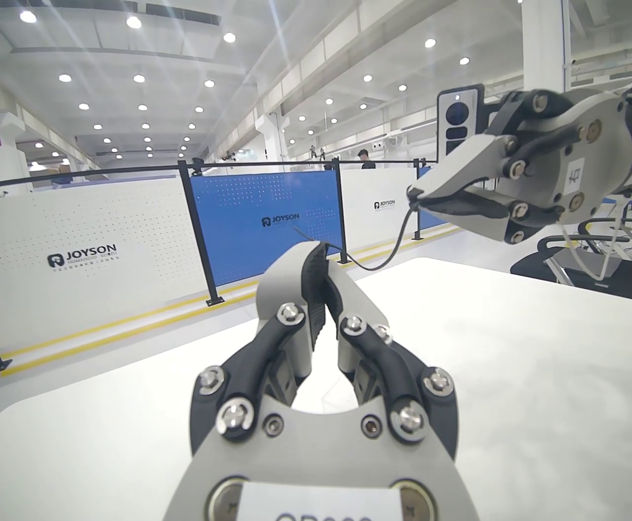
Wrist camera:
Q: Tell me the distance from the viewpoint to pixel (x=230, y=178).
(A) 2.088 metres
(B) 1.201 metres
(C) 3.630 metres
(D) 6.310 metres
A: (A) 2.088 metres
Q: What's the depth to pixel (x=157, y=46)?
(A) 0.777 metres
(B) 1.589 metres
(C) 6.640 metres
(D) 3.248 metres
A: (D) 3.248 metres
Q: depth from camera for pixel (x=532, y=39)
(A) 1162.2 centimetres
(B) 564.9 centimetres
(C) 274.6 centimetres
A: (C) 274.6 centimetres
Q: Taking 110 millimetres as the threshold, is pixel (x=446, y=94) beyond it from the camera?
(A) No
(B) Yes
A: (B) Yes
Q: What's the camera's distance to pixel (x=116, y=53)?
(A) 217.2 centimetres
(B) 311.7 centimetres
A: (B) 311.7 centimetres
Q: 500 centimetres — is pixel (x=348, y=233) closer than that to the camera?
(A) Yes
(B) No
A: (A) Yes
